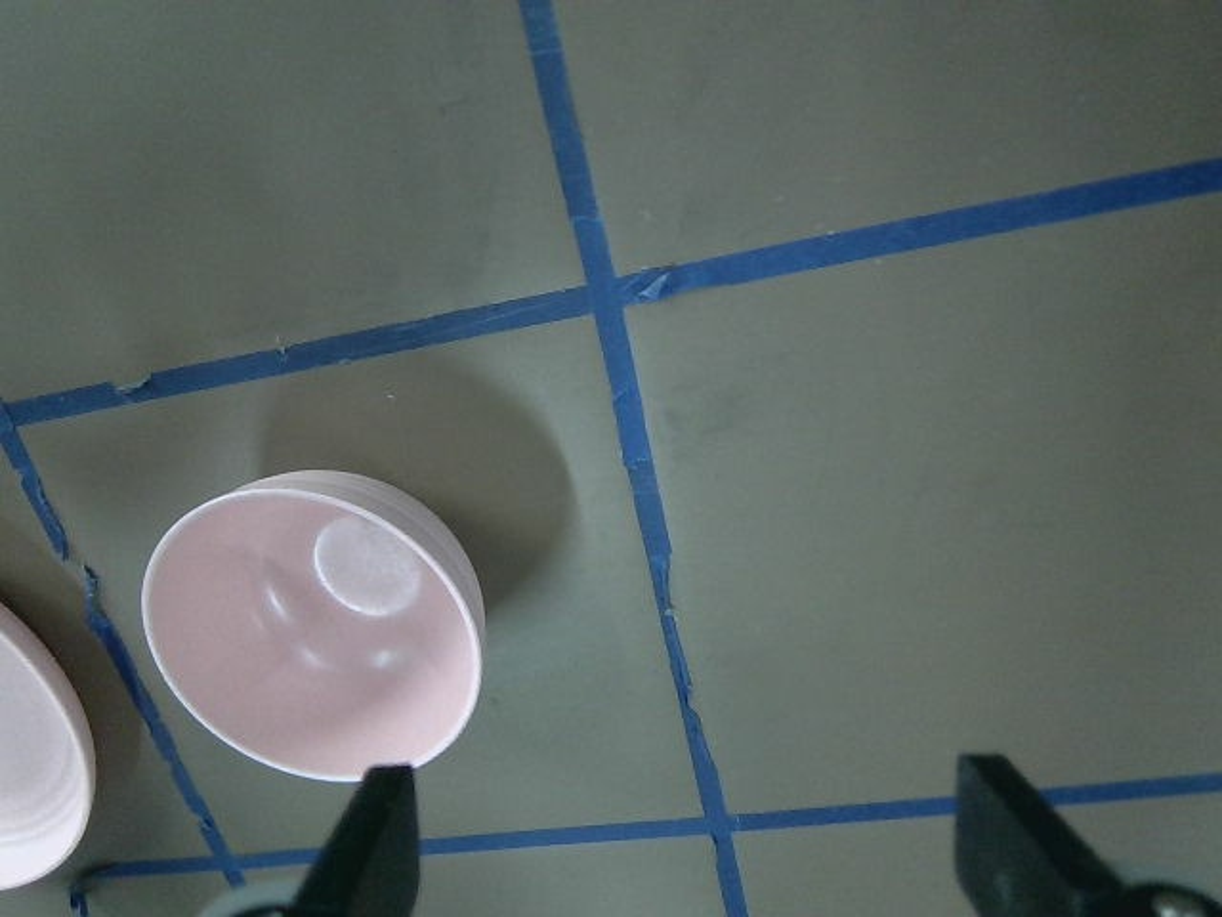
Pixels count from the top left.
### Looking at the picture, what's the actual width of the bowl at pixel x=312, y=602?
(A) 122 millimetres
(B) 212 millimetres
(A)

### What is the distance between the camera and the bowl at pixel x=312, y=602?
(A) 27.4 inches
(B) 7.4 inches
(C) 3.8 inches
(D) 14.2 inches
(D)

